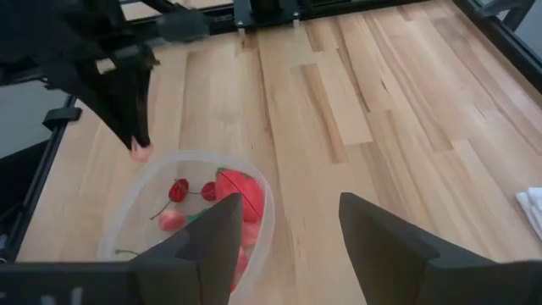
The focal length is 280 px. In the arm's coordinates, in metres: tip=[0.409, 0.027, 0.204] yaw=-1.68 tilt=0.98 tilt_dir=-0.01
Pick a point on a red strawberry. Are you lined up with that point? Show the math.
Red strawberry: at (234, 182)
Going straight down, the gripper lands at: (307, 290)
Gap right in the image: about -0.071 m
Gap up in the image: about 0.100 m
Image right, in the arm's axes = (cos(yaw), sin(yaw)) = (cos(-1.68), sin(-1.68)) = (-0.109, -0.994)
Image up, in the arm's axes = (-sin(yaw), cos(yaw)) = (0.994, -0.109)
Move = gap right * image right + gap up * image up = -0.071 * (-0.109, -0.994) + 0.100 * (0.994, -0.109) = (0.107, 0.060) m
Goal = tip + move = (0.409, 0.027) + (0.107, 0.060) = (0.516, 0.087) m
Length of the move = sqrt(0.107^2 + 0.060^2) = 0.123 m
Lined up (within 0.02 m)? 0.123 >= 0.02, so no
